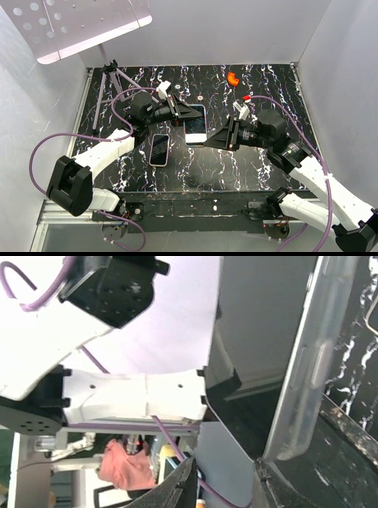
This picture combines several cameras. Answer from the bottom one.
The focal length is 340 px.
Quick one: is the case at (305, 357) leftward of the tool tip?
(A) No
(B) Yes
(A) No
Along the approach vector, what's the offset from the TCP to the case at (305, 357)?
12 millimetres.
